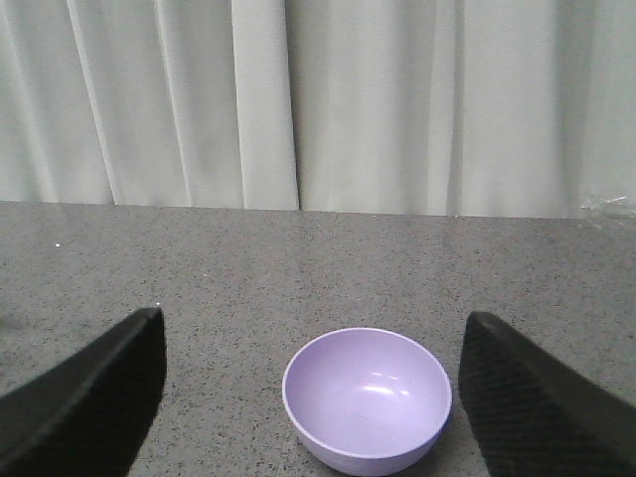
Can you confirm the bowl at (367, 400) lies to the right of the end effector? Yes.
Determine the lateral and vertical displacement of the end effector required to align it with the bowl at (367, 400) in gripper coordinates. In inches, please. 1.8 in to the right, then 9.1 in down.
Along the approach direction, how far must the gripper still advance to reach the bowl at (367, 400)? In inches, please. About 9.7 in.
